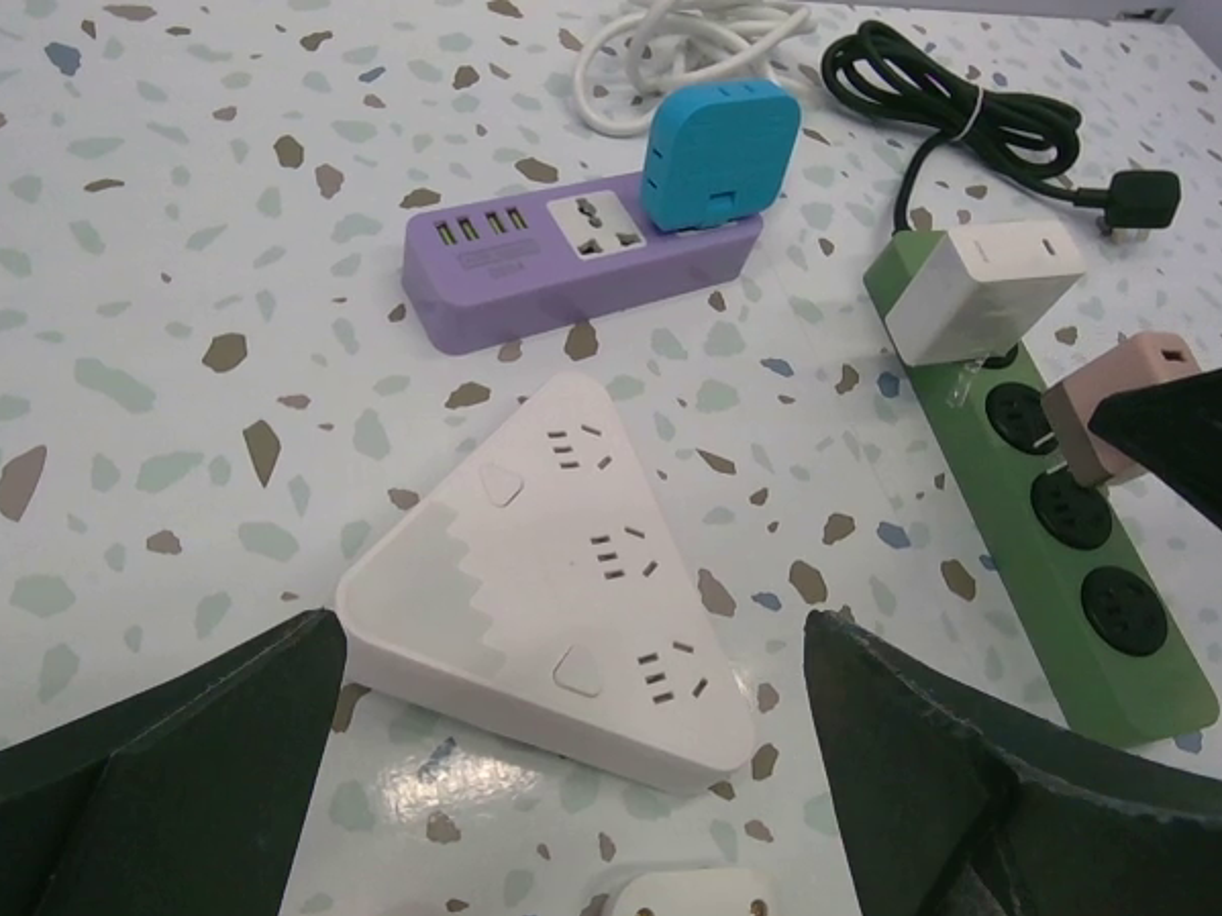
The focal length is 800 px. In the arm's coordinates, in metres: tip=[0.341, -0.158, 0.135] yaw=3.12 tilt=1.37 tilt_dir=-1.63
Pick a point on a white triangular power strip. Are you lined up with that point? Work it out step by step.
White triangular power strip: at (527, 606)
Going straight down, the gripper lands at: (499, 763)
Offset right in the picture ≈ 0.001 m
Offset up in the picture ≈ 0.037 m
Picture right, in the arm's axes = (cos(yaw), sin(yaw)) = (cos(3.12), sin(3.12)) = (-1.000, 0.022)
Picture up, in the arm's axes = (-sin(yaw), cos(yaw)) = (-0.022, -1.000)
Move = offset right · picture right + offset up · picture up = 0.001 · (-1.000, 0.022) + 0.037 · (-0.022, -1.000) = (-0.002, -0.037) m
Target = tip + move = (0.341, -0.158) + (-0.002, -0.037) = (0.339, -0.195) m
Distance to move = √((-0.002)² + (-0.037)²) = 0.037 m
Lined up (within 0.02 m)? 0.037 ≥ 0.02, so no
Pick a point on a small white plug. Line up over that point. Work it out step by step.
Small white plug: at (990, 280)
Going straight down, the gripper lands at: (499, 763)
Offset right in the picture ≈ 0.163 m
Offset up in the picture ≈ 0.166 m
Picture right, in the arm's axes = (cos(yaw), sin(yaw)) = (cos(3.12), sin(3.12)) = (-1.000, 0.022)
Picture up, in the arm's axes = (-sin(yaw), cos(yaw)) = (-0.022, -1.000)
Move = offset right · picture right + offset up · picture up = 0.163 · (-1.000, 0.022) + 0.166 · (-0.022, -1.000) = (-0.167, -0.162) m
Target = tip + move = (0.341, -0.158) + (-0.167, -0.162) = (0.174, -0.320) m
Distance to move = √((-0.167)² + (-0.162)²) = 0.233 m
Lined up to begin with (within 0.02 m)? 0.233 ≥ 0.02, so no
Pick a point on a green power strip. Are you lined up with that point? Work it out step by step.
Green power strip: at (1121, 698)
Going straight down, the gripper lands at: (499, 763)
Offset right in the picture ≈ 0.224 m
Offset up in the picture ≈ 0.028 m
Picture right, in the arm's axes = (cos(yaw), sin(yaw)) = (cos(3.12), sin(3.12)) = (-1.000, 0.022)
Picture up, in the arm's axes = (-sin(yaw), cos(yaw)) = (-0.022, -1.000)
Move = offset right · picture right + offset up · picture up = 0.224 · (-1.000, 0.022) + 0.028 · (-0.022, -1.000) = (-0.225, -0.023) m
Target = tip + move = (0.341, -0.158) + (-0.225, -0.023) = (0.116, -0.181) m
Distance to move = √((-0.225)² + (-0.023)²) = 0.226 m
Lined up (within 0.02 m)? 0.226 ≥ 0.02, so no
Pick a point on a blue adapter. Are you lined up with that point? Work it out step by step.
Blue adapter: at (721, 137)
Going straight down, the gripper lands at: (499, 763)
Offset right in the picture ≈ 0.062 m
Offset up in the picture ≈ 0.224 m
Picture right, in the arm's axes = (cos(yaw), sin(yaw)) = (cos(3.12), sin(3.12)) = (-1.000, 0.022)
Picture up, in the arm's axes = (-sin(yaw), cos(yaw)) = (-0.022, -1.000)
Move = offset right · picture right + offset up · picture up = 0.062 · (-1.000, 0.022) + 0.224 · (-0.022, -1.000) = (-0.067, -0.223) m
Target = tip + move = (0.341, -0.158) + (-0.067, -0.223) = (0.274, -0.381) m
Distance to move = √((-0.067)² + (-0.223)²) = 0.233 m
Lined up (within 0.02 m)? 0.233 ≥ 0.02, so no
